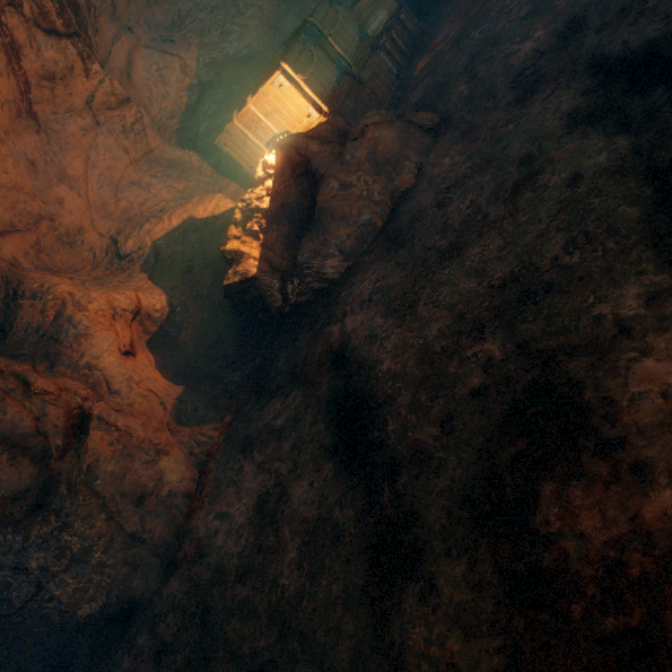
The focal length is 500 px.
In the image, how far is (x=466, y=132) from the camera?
19.6 feet

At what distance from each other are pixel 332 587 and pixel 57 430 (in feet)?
10.6

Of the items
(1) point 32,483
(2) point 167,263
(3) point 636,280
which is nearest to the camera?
(3) point 636,280

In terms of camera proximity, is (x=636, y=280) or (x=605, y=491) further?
(x=636, y=280)

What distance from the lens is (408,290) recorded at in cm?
472

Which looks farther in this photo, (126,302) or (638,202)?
(126,302)

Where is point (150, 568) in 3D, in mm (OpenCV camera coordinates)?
(-1813, 2270, 4598)

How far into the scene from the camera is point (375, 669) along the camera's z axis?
2714 millimetres

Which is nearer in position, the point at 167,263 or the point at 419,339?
the point at 419,339

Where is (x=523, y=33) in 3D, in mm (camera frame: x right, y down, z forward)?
(2121, -3467, 6327)

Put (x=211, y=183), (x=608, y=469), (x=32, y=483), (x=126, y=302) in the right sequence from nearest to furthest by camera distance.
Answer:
1. (x=608, y=469)
2. (x=32, y=483)
3. (x=126, y=302)
4. (x=211, y=183)

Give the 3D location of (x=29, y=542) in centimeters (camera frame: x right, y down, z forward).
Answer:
(-321, 215, 484)

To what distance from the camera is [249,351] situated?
6868 mm

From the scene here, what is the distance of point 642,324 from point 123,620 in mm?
4934

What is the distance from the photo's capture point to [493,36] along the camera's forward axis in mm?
6982

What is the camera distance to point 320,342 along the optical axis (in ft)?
17.8

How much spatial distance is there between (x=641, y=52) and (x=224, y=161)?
7.34 meters

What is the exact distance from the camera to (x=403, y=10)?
9.42m

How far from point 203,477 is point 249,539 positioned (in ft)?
4.05

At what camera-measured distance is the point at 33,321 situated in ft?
18.8

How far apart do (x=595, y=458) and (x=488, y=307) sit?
4.70ft

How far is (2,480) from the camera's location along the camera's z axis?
4.27 metres

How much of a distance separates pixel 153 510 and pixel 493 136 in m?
5.16
